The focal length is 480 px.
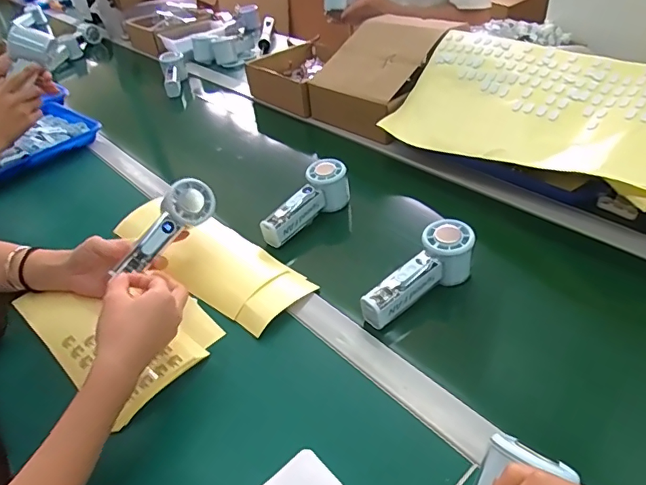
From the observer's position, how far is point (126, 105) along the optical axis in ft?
5.44

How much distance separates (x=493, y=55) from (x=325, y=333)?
0.51m

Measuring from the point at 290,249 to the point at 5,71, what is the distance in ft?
1.82

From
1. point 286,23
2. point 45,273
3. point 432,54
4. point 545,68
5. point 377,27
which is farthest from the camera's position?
point 286,23

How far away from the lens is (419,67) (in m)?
0.80

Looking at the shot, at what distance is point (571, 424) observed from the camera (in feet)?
3.81

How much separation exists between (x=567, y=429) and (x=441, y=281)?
2.810ft

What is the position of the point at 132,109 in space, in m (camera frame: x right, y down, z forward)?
(-0.670, -0.468, 1.678)

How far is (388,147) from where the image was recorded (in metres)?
0.82

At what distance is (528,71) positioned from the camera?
693 mm

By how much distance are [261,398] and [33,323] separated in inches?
11.36

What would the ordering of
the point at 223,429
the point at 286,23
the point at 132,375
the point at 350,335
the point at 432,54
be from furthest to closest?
the point at 286,23 > the point at 432,54 > the point at 350,335 > the point at 223,429 > the point at 132,375

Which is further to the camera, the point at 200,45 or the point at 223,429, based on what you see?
the point at 200,45

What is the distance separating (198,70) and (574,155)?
38.63 inches

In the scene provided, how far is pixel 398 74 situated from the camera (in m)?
0.81

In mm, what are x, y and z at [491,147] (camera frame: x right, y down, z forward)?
(230, -130, 654)

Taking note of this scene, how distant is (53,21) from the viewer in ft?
6.14

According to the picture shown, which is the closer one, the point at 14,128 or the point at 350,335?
the point at 350,335

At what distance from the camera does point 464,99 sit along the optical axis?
0.72 m

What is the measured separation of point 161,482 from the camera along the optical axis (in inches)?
17.81

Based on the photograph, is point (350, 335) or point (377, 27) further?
point (377, 27)

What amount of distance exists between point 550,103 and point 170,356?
1.890 ft

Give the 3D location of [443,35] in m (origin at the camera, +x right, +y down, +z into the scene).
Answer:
(0.205, -0.352, 0.812)
